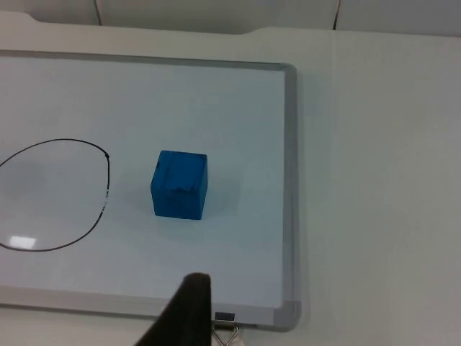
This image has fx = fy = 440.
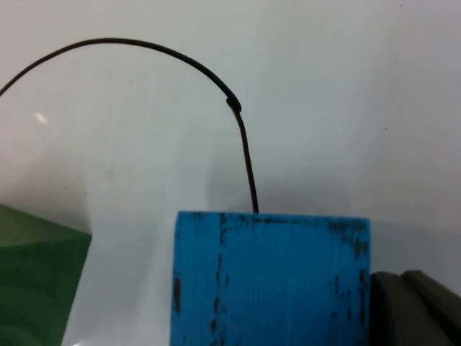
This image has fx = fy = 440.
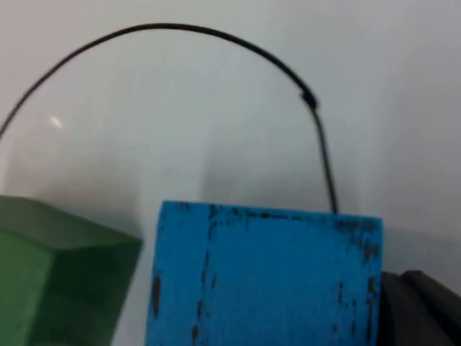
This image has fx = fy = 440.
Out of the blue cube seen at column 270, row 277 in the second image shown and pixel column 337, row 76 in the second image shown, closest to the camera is the blue cube seen at column 270, row 277 in the second image shown.
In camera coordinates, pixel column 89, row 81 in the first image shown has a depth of sixty-one centimetres.
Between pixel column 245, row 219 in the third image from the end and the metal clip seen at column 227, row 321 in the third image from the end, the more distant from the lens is pixel column 245, row 219 in the third image from the end.
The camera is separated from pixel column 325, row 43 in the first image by sixty-nine centimetres.
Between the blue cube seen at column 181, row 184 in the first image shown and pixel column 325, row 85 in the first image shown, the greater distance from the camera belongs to pixel column 325, row 85 in the first image shown.
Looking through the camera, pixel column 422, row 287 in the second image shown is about eleven centimetres away.
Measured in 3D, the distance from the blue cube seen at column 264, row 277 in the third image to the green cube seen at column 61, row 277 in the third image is five centimetres.
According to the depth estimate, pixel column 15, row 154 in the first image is fifty-two centimetres from the camera.
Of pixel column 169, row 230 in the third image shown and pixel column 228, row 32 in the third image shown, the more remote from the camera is pixel column 228, row 32 in the third image shown.
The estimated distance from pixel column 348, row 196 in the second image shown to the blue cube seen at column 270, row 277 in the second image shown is seven centimetres.
